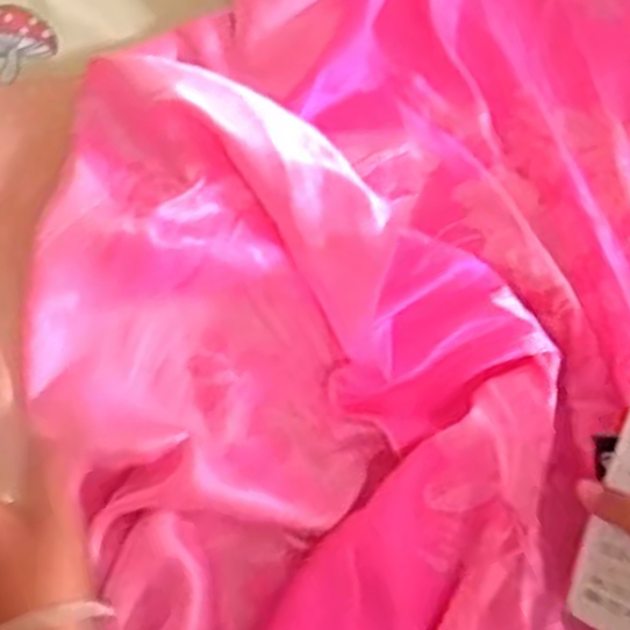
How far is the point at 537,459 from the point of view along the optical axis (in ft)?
2.094

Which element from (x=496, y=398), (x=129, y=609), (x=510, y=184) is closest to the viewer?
(x=129, y=609)

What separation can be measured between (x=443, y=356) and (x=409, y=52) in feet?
0.766

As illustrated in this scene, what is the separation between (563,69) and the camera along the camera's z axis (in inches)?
29.72

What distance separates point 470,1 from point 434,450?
1.145 ft

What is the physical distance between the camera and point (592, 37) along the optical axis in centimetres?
76.8

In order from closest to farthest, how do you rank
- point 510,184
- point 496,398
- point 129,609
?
point 129,609, point 496,398, point 510,184

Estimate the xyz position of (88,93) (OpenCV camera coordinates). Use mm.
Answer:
(-163, -161, 656)

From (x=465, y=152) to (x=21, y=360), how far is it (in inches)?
13.77

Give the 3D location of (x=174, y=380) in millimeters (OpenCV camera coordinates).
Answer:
(-97, 45, 647)

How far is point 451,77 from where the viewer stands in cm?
72.8

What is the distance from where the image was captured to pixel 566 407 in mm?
699

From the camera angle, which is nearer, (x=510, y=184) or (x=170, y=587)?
(x=170, y=587)

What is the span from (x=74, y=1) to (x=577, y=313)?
430 mm

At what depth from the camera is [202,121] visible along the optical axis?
632 millimetres

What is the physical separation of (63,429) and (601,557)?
1.071 feet

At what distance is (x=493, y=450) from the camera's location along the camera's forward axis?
624 millimetres

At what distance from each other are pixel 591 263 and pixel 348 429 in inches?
8.24

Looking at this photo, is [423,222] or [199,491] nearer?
[199,491]

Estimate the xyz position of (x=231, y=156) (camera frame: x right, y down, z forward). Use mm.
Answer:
(-57, -109, 636)

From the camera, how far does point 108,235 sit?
620 mm

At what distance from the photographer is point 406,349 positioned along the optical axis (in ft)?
2.185

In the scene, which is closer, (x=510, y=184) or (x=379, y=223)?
(x=379, y=223)
